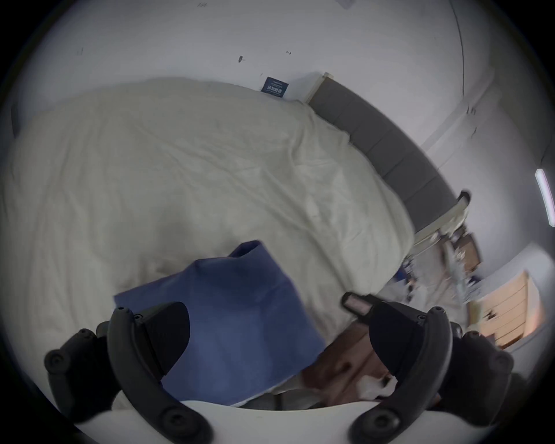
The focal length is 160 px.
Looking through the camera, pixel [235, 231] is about 27.6 centimetres away.
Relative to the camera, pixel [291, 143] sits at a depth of 51.1 centimetres.
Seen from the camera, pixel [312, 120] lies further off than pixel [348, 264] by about 41.6 centimetres.
